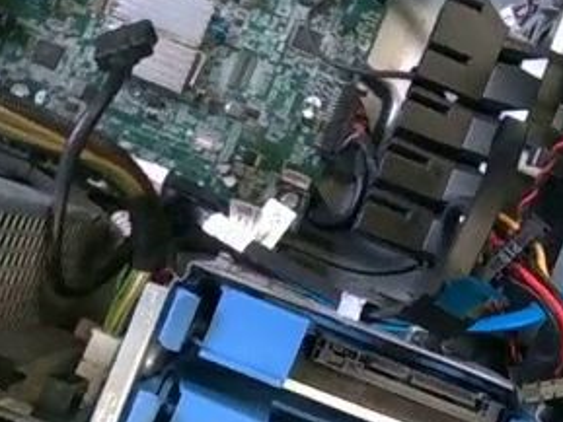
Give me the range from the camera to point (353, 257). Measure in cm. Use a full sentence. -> In camera coordinates, point (353, 257) has a depth of 35.7 cm.
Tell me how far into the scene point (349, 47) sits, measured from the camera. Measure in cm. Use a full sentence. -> The estimated depth of point (349, 47) from the camera is 36.8 cm.
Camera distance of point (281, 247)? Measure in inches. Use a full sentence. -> The range from the camera to point (281, 247) is 13.3 in.
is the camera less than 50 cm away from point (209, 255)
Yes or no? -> Yes.
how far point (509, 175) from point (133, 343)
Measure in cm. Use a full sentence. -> The distance separating point (509, 175) and point (133, 343) is roughly 11.4 cm.
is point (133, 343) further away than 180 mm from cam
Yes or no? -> Yes.
